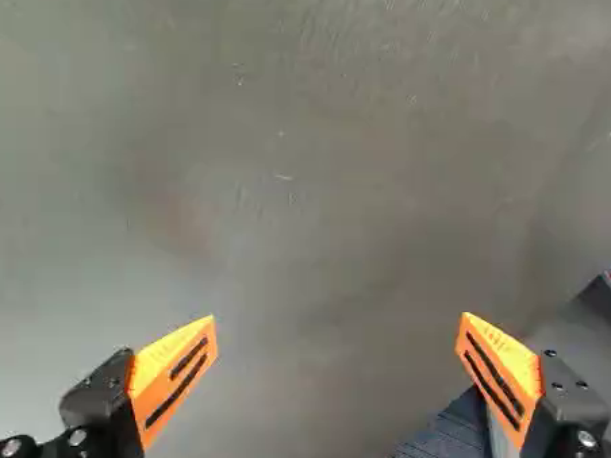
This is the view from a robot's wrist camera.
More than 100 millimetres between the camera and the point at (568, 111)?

Yep

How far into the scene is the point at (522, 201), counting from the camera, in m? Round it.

Roughly 0.22 metres.

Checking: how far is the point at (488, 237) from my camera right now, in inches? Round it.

About 9 inches.

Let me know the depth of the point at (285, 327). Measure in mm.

It's 259 millimetres away.

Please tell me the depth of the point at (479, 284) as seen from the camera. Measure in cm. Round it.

Looks like 28 centimetres.

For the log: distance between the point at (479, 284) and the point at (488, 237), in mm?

I get 62 millimetres.

